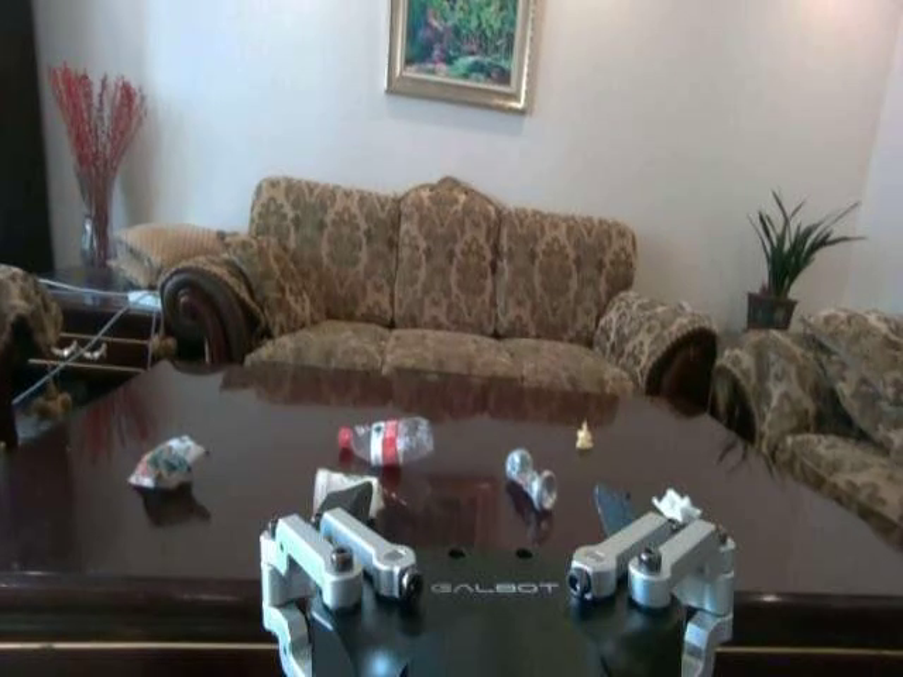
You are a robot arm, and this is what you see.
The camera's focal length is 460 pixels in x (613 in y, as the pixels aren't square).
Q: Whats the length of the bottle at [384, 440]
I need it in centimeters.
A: I make the bottle at [384, 440] about 20.5cm.
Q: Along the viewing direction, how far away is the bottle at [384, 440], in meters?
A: Its depth is about 0.930m.
